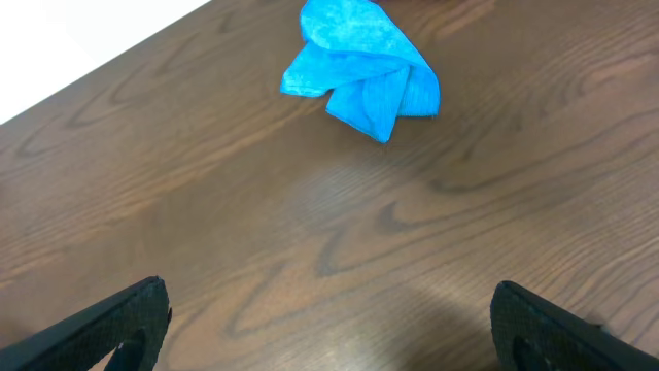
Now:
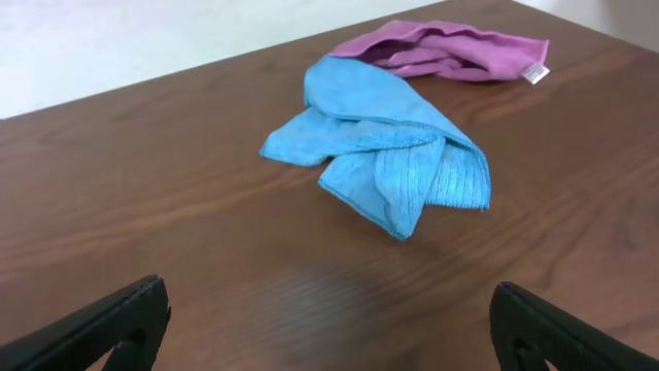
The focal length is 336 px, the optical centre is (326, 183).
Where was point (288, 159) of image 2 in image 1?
[301, 93]
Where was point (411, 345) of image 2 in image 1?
[390, 202]
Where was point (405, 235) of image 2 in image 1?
[384, 140]
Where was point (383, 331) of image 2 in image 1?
[375, 197]
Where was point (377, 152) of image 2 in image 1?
[363, 81]
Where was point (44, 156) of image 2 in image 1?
[122, 114]
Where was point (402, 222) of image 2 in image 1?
[382, 132]
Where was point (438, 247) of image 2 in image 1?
[405, 145]
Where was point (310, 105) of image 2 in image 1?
[308, 41]
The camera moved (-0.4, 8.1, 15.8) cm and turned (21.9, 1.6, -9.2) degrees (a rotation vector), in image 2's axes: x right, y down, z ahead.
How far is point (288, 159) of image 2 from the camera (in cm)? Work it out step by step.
In image 1: (301, 93)
Lens distortion: small
With the camera's turn undone = (301, 93) rotated by (-21.9, -1.6, 9.2) degrees = (296, 220)
Disparity in y = 220 - 159 = 61 px
Pixels from centre = 220 - 183 = 37 px
Depth = (focal length * move down - pixels from centre * move ahead) / disparity = (336 * 8.1 - 37 * 15.8) / 61 = (2721.6 - 584.6) / 61 = 2137 / 61 = 35.0 cm
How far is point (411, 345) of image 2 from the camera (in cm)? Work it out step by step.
In image 1: (390, 202)
Lens distortion: small
With the camera's turn undone = (390, 202) rotated by (-21.9, -1.6, 9.2) degrees = (371, 350)
Disparity in x = 371 - 411 = -40 px
Pixels from centre = 371 - 326 = 45 px
Depth = (focal length * move right - pixels from centre * move ahead) / disparity = (336 * (-0.4) - 45 * 15.8) / (-40) = (-134.4 - 711) / (-40) = -845.4 / (-40) = 21.1 cm
